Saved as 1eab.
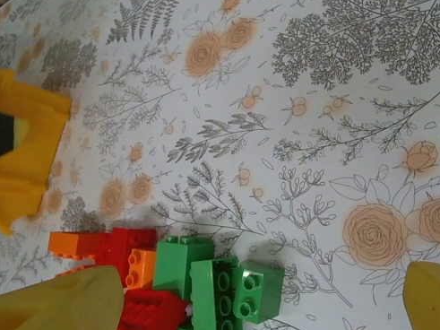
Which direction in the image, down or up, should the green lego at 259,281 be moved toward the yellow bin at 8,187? up
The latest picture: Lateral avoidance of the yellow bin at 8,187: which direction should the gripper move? right
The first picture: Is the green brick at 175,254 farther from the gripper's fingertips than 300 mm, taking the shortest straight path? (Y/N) N
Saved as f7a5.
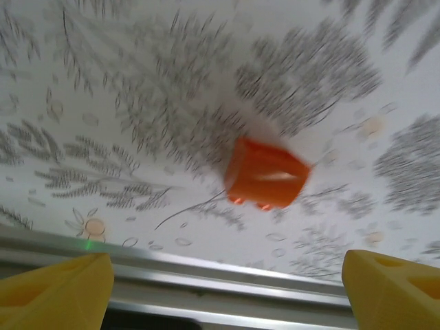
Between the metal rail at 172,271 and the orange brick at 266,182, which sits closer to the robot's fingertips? orange brick
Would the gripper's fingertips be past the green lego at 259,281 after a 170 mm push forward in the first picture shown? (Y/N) Y
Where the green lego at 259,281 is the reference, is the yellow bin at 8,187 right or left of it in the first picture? left
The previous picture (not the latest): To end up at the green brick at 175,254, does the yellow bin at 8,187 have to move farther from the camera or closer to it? closer
